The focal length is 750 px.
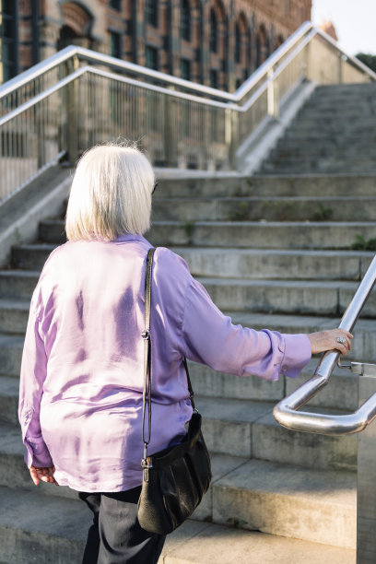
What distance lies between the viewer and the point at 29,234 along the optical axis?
23.0 feet

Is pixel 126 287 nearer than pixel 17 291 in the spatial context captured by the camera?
Yes

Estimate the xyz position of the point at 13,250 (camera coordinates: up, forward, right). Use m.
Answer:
(0.28, 6.75, -1.56)

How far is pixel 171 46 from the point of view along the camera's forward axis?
26469mm

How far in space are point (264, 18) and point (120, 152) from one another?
3706 centimetres

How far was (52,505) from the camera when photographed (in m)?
3.90

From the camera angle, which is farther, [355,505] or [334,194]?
[334,194]

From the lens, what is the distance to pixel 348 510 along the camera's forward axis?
10.9 ft

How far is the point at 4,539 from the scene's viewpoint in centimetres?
366

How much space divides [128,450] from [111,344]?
318 mm

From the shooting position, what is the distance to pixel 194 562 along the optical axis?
3.22m

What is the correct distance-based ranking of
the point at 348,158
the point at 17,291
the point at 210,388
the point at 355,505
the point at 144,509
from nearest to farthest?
1. the point at 144,509
2. the point at 355,505
3. the point at 210,388
4. the point at 17,291
5. the point at 348,158

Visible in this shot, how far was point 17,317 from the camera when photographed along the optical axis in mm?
5605

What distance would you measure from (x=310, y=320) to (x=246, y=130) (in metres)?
6.41

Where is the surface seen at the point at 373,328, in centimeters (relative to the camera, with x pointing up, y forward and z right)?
(-28, 453, 112)

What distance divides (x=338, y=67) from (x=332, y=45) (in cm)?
68

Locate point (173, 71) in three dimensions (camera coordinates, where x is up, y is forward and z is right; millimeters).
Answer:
(7444, 26672, -505)

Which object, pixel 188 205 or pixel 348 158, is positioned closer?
pixel 188 205

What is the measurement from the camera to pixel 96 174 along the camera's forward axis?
223 cm

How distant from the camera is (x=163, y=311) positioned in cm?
223

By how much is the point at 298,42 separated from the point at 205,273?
28.1 feet

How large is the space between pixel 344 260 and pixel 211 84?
26369mm

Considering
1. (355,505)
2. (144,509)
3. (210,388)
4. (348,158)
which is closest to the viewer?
(144,509)
